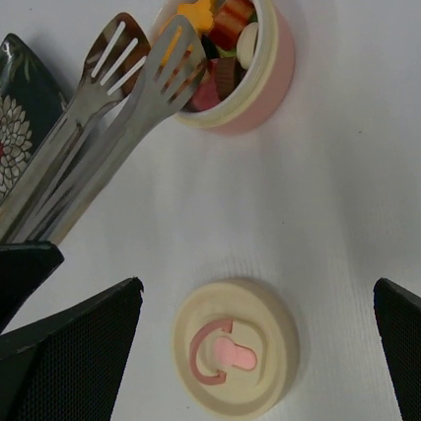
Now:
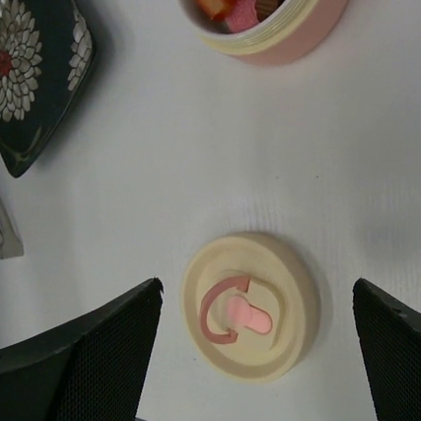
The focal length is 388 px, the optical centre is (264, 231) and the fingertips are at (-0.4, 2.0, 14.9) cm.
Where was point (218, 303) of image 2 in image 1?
[206, 346]
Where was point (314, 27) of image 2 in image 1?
[267, 99]
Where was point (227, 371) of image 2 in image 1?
[218, 411]
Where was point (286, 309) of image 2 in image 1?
[268, 344]
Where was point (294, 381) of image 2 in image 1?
[281, 414]
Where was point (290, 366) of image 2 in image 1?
[276, 400]
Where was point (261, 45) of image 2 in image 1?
[227, 117]
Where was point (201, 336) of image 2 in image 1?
[192, 379]
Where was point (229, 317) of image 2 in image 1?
[216, 359]
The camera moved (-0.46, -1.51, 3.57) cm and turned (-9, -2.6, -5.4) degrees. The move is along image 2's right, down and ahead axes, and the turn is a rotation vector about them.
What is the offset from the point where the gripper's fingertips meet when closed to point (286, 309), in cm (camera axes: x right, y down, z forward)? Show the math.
Match in image 1: (268, 344)
Lens distortion: small
Without the rotation = (268, 344) rotated by (9, 2.6, 5.4) degrees = (278, 281)
Shift in y = 281 − 309 = -28 px
Pixels from centre = 281 − 231 = 50 px
Depth = (focal length × move down − pixels from centre × move ahead) / shift = (388 × (-1.51) − 50 × 3.57) / (-28) = (-585.88 − 178.5) / (-28) = -764.38 / (-28) = 27.3 cm
Right of the camera = (x − centre x) × depth / focal length = (286 − 264) × 27.3 / 388 = 1.5 cm
Down from the camera = (y − centre y) × depth / focal length = (309 − 231) × 27.3 / 388 = 5.5 cm
From the fingertips = (right, down, depth) − fingertips = (1.5, 5.5, 27.3) − (-0.4, 2.0, 14.9) = (1.9, 3.5, 12.4) cm
Is that point where the fingertips would close? no
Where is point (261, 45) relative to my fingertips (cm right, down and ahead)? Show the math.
Match in image 1: (227, 117)
Lens distortion: small
Without the rotation = (227, 117) rotated by (9, 2.6, 5.4) degrees = (257, 45)
Shift in x = 257 − 261 = -4 px, too small to triangulate
Depth ≈ 23.5 cm
Right of the camera = (x − centre x) × depth / focal length = (261 − 264) × 23.5 / 388 = -0.2 cm
Down from the camera = (y − centre y) × depth / focal length = (45 − 231) × 23.5 / 388 = -11.3 cm
From the fingertips = (right, down, depth) − fingertips = (-0.2, -11.3, 23.5) − (-0.4, 2.0, 14.9) = (0.2, -13.3, 8.6) cm
Is that point where the fingertips would close? no
